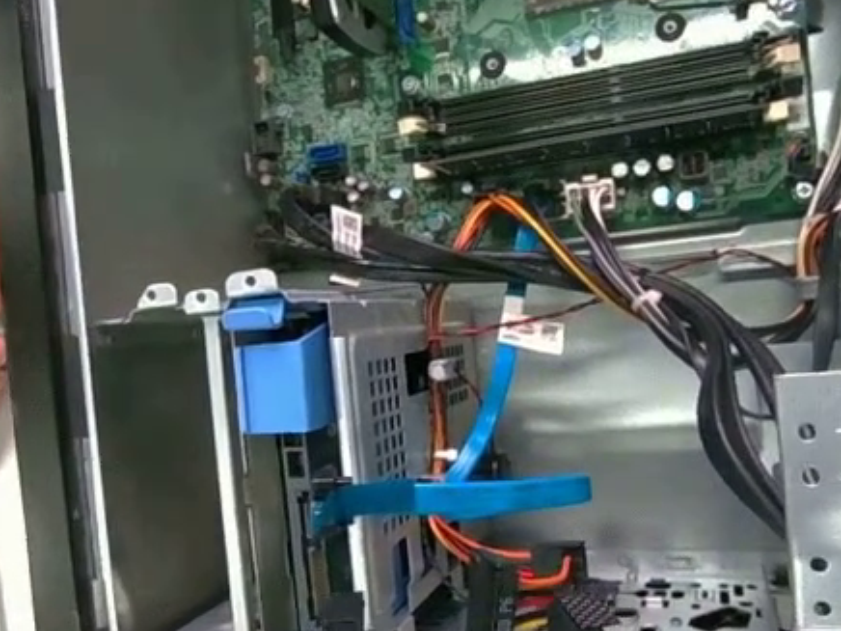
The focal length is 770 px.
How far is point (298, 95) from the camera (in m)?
0.37
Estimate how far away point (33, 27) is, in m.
0.23
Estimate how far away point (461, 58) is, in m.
0.34
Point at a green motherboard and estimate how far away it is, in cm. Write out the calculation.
Location: (583, 22)
Edges: (255, 49), (799, 49)
Apparent size = 799 − 255 = 544 px
Actual size ≈ 24.3 cm
Distance from the camera = focal length × actual size ÷ apparent size = 770 × 24.3 ÷ 544 = 34.4 cm
